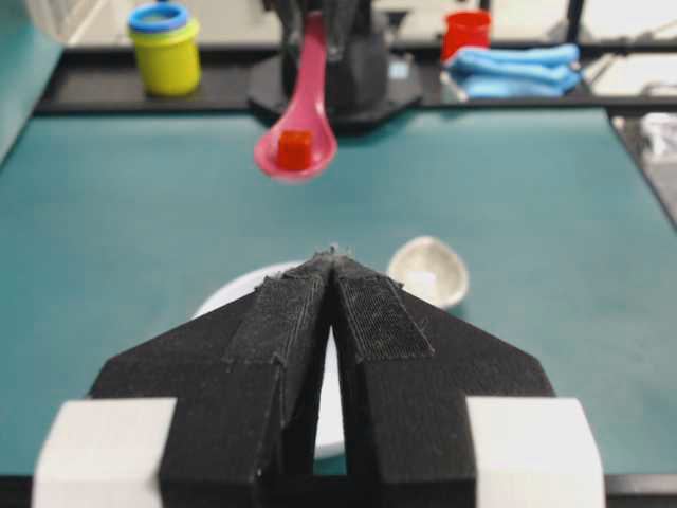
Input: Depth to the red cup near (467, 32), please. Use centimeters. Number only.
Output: 87.3
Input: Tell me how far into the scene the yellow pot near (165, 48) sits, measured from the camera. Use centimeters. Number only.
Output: 78.8
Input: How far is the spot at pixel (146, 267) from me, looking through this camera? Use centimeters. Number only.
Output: 57.1
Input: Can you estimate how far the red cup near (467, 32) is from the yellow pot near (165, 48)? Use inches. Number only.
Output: 15.1
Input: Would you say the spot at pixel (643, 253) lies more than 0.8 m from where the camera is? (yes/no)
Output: no
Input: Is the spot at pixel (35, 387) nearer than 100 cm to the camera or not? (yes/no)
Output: yes
